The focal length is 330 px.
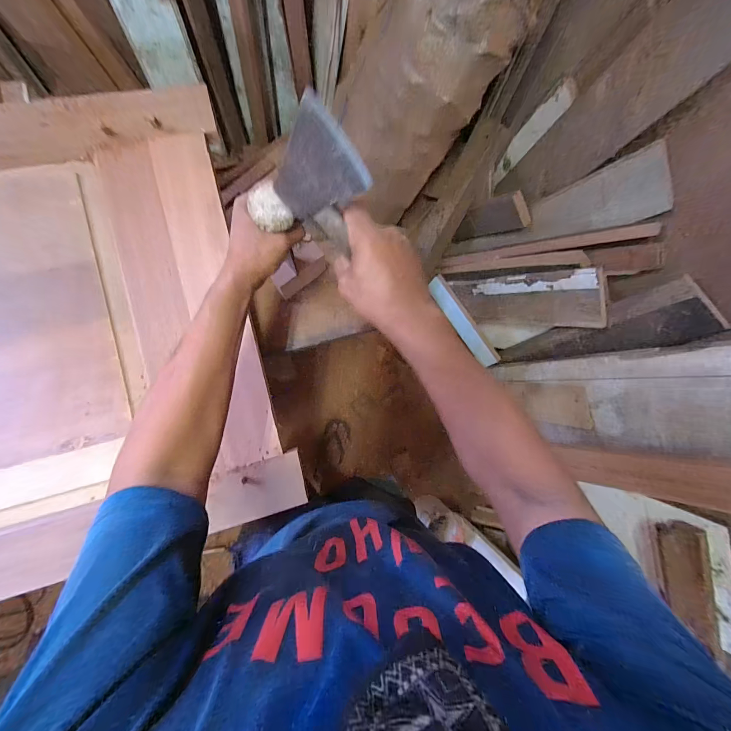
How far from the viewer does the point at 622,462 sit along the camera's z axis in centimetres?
97.7

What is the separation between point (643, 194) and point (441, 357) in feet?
3.168

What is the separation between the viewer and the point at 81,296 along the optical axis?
572 mm

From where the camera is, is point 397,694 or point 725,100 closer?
point 397,694

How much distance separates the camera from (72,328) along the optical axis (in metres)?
0.566

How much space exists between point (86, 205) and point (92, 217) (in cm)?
2.6

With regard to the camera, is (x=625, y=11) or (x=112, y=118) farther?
(x=625, y=11)

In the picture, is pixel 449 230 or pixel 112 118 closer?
pixel 112 118

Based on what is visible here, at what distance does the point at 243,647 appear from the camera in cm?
22.9

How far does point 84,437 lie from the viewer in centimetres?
56.0

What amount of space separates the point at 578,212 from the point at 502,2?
0.575 m

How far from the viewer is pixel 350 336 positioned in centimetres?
71.9

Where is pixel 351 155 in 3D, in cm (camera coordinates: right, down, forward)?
(-1.2, -17.7, 27.7)

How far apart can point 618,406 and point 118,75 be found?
162.3 cm

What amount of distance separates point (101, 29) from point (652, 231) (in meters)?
1.473

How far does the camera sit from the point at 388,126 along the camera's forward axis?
2.904 feet

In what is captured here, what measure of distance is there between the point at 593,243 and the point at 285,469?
3.540 feet

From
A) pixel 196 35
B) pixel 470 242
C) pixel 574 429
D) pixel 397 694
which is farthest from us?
pixel 470 242

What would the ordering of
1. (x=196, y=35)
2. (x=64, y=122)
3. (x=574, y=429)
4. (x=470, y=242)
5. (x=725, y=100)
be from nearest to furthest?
(x=64, y=122), (x=725, y=100), (x=196, y=35), (x=574, y=429), (x=470, y=242)

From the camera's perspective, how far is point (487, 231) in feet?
3.942

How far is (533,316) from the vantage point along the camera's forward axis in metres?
1.175

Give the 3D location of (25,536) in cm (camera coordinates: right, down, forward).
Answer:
(-60.0, 30.2, 58.1)

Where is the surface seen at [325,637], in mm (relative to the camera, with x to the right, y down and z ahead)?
(-28, 194, 234)
